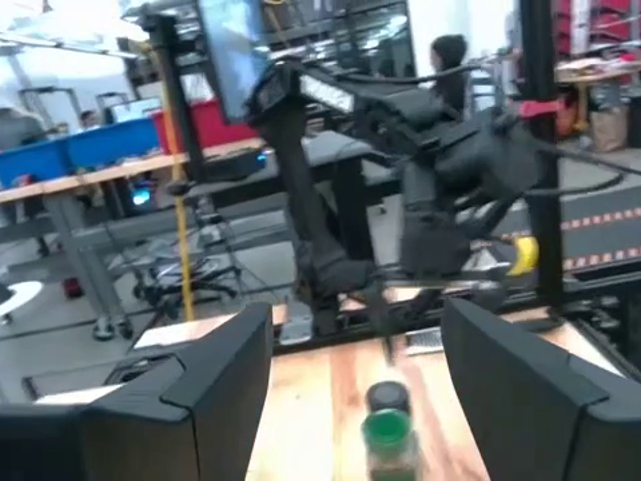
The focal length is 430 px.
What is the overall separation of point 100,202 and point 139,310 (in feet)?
2.60

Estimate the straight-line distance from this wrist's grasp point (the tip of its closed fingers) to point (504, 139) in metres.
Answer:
0.31

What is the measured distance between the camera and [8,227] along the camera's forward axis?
2.98 meters

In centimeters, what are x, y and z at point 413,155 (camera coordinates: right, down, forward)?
(8.7, -8.0, 40.7)

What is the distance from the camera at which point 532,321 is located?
65.0 cm

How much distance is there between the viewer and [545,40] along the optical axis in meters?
0.55

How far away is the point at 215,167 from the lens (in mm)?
1071

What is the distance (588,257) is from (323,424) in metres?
2.29

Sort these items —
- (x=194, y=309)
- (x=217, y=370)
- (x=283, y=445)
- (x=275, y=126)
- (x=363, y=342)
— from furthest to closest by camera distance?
(x=194, y=309), (x=363, y=342), (x=275, y=126), (x=283, y=445), (x=217, y=370)

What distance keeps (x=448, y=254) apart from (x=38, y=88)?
4.98 metres

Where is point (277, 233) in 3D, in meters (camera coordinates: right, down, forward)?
(-0.240, -0.040, 2.403)

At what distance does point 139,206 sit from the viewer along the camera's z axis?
9.238 ft

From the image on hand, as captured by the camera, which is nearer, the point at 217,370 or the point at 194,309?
the point at 217,370

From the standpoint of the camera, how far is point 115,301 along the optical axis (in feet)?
8.79

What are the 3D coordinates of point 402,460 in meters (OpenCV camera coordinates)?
(0.068, 0.181, 0.353)

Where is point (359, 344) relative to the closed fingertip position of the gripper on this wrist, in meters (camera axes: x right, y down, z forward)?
(0.054, 0.150, 0.599)

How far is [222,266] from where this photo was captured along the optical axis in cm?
307.4

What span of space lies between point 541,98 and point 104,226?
246.2 centimetres

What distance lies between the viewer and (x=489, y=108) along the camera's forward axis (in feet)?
1.22

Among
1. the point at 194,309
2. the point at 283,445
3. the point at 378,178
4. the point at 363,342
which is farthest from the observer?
the point at 194,309

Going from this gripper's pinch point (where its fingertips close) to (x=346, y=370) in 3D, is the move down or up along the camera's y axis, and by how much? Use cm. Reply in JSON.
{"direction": "down", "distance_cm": 17.7}

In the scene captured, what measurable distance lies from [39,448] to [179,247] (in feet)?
8.88

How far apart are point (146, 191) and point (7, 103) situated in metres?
2.51

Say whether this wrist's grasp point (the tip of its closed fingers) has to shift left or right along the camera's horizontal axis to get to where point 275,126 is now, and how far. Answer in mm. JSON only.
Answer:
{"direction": "left", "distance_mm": 73}

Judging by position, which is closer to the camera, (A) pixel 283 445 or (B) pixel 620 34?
(A) pixel 283 445

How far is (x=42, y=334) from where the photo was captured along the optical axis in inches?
119.17

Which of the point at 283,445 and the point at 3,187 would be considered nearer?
the point at 283,445
